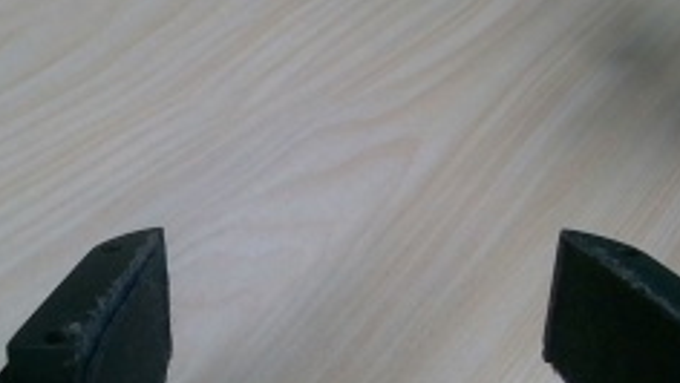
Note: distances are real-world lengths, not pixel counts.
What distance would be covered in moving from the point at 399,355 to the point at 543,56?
17.1 centimetres

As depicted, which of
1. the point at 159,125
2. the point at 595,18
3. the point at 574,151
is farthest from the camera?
the point at 595,18

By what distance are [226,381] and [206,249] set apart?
0.05 metres

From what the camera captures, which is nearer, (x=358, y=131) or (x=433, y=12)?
(x=358, y=131)

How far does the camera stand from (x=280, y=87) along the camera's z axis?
0.26 meters

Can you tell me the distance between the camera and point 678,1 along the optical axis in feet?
1.15

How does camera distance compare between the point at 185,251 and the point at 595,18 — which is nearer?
the point at 185,251

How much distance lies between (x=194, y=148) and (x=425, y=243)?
91 mm

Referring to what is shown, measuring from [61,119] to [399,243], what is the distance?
0.13 meters

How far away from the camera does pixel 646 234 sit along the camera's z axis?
0.26m

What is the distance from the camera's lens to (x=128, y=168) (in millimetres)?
218

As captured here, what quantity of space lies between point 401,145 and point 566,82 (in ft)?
0.31

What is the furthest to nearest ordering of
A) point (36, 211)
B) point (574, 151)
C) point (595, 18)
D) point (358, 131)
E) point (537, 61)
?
point (595, 18) → point (537, 61) → point (574, 151) → point (358, 131) → point (36, 211)

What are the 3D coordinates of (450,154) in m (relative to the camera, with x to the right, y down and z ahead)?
(0.044, -0.015, 0.256)

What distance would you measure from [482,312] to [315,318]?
0.196 ft

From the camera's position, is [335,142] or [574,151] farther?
[574,151]

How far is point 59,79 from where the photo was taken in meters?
0.23

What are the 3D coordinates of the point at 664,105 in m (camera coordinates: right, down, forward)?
(0.150, -0.040, 0.302)

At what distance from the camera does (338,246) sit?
0.723ft

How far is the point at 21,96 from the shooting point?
0.735 ft

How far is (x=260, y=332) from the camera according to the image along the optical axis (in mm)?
196

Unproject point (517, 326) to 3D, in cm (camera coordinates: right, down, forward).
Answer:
(6.1, 4.7, 21.9)

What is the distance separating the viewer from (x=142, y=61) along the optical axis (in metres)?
0.25
